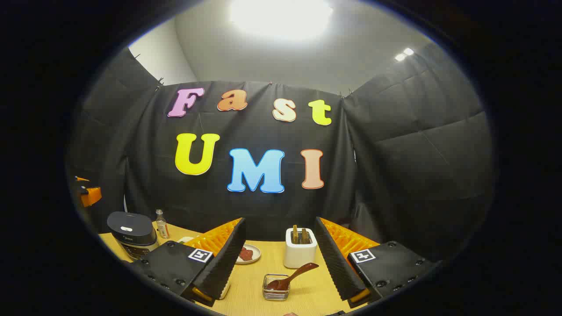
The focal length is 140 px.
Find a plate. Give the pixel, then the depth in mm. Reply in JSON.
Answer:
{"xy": [254, 259], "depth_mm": 469}

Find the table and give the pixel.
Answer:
(246, 289)

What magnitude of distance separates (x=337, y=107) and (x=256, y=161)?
1005mm

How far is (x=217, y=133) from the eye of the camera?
93.2 centimetres

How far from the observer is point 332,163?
1.063 meters

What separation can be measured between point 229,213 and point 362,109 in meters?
1.342

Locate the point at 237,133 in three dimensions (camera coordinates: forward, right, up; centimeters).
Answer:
(96.3, -32.3, 22.9)

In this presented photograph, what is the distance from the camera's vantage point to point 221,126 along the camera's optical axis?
0.953 metres

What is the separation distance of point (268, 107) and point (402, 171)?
110.1 cm

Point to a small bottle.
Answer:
(161, 224)

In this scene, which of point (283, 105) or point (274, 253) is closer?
point (274, 253)

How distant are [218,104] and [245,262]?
1219mm

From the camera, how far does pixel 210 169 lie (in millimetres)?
855

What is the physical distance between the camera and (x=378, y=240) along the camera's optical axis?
2.068ft

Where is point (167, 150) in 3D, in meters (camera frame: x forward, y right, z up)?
(0.808, -0.877, 0.095)

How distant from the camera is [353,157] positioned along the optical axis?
1.029 m

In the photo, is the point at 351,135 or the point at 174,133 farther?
the point at 351,135

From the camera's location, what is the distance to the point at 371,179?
0.830 meters

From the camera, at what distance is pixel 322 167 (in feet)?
3.414

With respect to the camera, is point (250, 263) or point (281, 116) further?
point (281, 116)
